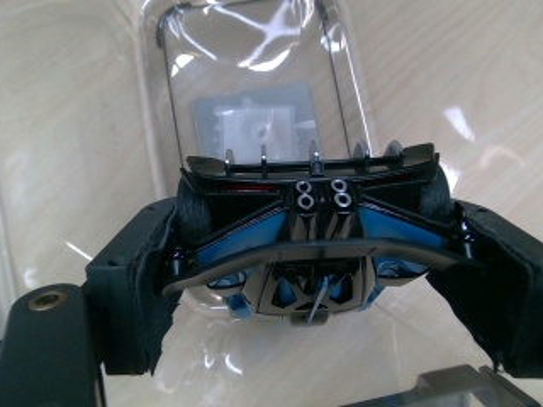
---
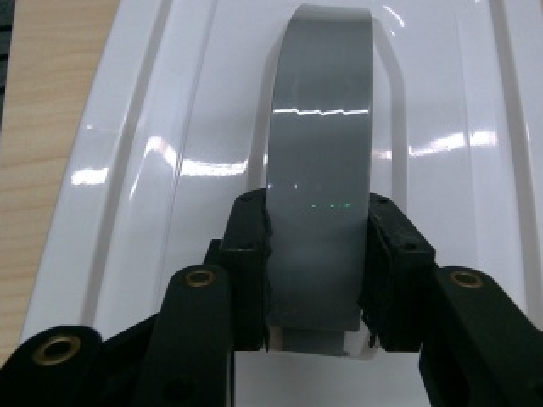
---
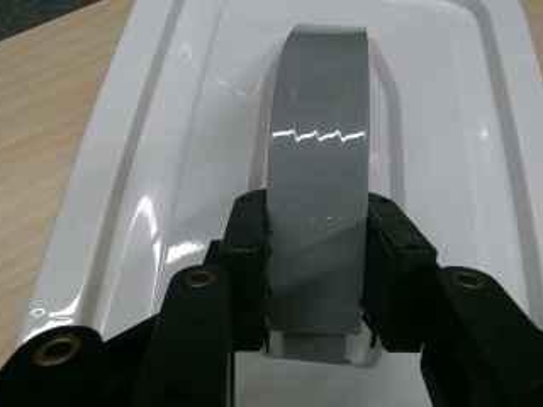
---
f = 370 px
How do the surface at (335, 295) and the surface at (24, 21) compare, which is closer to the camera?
surface at (335, 295)
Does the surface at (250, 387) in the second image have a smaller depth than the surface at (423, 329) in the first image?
yes
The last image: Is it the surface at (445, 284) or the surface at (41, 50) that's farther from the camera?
surface at (41, 50)
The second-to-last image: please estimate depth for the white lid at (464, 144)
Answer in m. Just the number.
0.159
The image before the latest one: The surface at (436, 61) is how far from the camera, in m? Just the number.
0.171
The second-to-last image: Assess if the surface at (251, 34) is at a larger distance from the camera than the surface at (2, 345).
yes
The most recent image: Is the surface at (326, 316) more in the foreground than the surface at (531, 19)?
yes
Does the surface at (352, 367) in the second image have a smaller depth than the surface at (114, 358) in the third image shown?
no
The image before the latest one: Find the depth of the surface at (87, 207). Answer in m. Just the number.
0.153
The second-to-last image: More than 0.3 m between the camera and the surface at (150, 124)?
no
